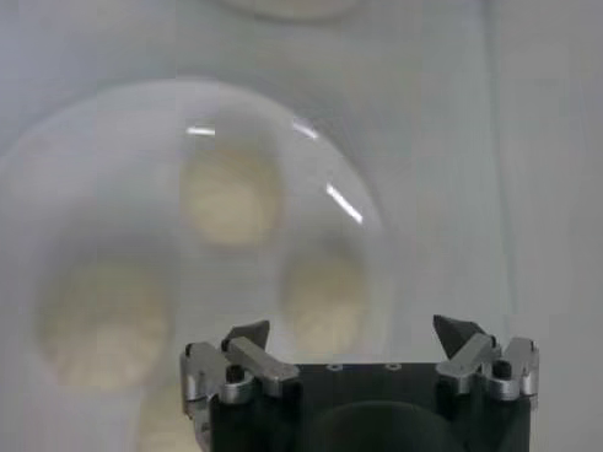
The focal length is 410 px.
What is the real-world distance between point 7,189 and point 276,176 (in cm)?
18.4

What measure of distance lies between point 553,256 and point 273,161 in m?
0.329

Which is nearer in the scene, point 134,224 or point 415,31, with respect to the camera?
point 134,224

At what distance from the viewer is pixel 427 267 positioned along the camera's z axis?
42.4 cm

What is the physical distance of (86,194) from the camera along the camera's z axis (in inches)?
11.50

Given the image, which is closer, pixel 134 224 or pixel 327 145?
pixel 134 224

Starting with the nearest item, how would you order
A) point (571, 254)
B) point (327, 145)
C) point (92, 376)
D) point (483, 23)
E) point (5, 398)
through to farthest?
point (5, 398) < point (92, 376) < point (327, 145) < point (571, 254) < point (483, 23)

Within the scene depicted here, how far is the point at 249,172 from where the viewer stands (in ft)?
1.131

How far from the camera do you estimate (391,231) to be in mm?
409

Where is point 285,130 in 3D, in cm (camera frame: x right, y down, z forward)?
(-1.3, -8.0, 34.4)

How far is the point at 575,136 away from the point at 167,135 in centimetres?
40.8

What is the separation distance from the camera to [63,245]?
284 mm

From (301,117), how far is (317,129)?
0.019 metres

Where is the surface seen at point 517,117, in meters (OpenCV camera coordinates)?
(0.264, -0.133, 0.473)

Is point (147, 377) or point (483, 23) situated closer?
point (147, 377)

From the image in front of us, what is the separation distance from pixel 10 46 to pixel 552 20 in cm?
51.5

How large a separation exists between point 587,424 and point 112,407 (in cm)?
45.0

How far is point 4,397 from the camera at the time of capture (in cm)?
25.3

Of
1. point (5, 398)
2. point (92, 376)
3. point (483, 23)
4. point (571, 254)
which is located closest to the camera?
point (5, 398)

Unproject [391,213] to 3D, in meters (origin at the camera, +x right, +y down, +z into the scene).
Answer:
(0.093, -0.013, 0.412)

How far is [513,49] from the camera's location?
0.480 metres

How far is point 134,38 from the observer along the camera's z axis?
1.083 feet

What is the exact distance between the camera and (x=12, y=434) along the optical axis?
0.250 m
